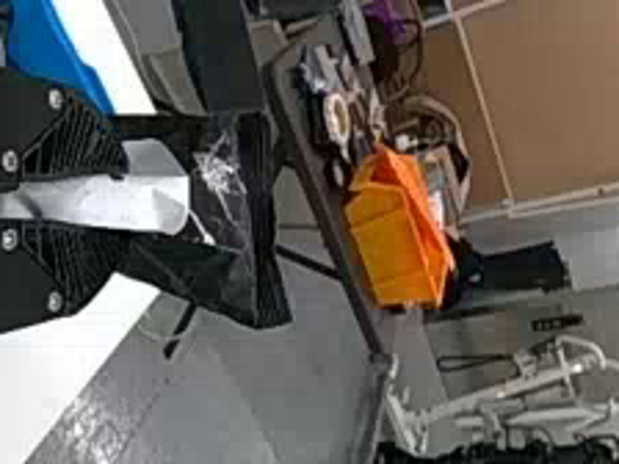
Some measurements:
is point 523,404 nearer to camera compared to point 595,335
yes
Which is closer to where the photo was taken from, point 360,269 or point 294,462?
point 360,269
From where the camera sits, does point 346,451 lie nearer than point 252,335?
no
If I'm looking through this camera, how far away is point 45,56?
54 centimetres
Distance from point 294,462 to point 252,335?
59 centimetres
